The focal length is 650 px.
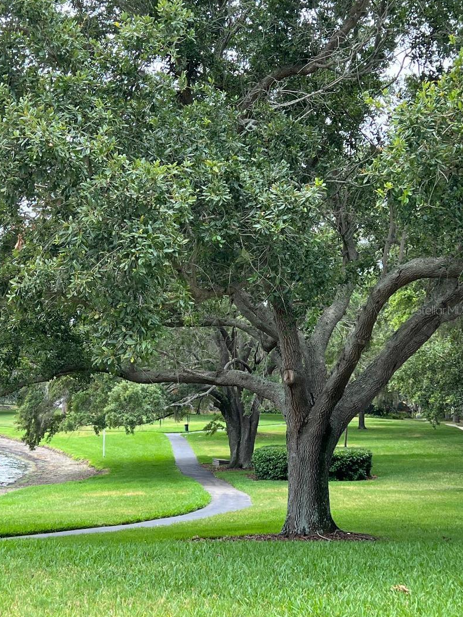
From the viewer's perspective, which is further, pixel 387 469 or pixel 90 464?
pixel 90 464

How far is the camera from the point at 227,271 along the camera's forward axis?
8360mm

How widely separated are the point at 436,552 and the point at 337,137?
6.53 m

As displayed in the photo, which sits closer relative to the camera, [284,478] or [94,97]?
[94,97]

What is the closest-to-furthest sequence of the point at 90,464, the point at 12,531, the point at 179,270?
the point at 179,270 < the point at 12,531 < the point at 90,464

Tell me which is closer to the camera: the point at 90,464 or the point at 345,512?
the point at 345,512

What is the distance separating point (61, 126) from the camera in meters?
6.78

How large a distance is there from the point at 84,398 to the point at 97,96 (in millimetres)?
15768

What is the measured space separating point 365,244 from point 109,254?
7.52 m

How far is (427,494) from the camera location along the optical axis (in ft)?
68.1

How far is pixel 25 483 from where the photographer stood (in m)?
28.1

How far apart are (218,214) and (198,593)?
4002 mm

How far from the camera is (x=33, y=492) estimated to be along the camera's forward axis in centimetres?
2403

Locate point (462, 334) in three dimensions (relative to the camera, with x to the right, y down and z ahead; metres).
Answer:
(7.23, 0.82, 20.39)

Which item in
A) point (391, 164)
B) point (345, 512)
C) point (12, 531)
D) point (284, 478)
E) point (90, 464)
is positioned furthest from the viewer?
point (90, 464)

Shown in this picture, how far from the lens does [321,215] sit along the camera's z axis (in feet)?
33.7

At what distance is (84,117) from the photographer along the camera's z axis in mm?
7699

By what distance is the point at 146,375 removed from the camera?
12.1 m

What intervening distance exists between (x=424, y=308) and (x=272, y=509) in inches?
333

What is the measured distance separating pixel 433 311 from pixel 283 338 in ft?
8.17

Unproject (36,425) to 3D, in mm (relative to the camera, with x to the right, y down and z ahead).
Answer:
(-7005, 4215, 23490)

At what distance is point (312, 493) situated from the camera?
37.3 ft

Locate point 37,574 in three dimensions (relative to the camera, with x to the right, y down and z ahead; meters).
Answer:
(-1.92, 2.63, 6.46)
